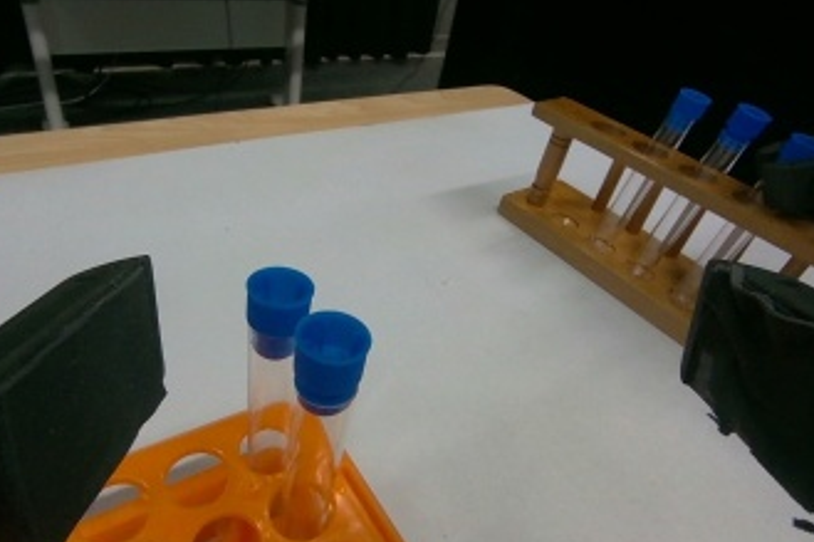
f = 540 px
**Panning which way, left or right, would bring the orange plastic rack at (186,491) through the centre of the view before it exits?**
Left

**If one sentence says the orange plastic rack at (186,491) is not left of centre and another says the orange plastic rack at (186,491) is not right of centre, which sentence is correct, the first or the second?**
The second

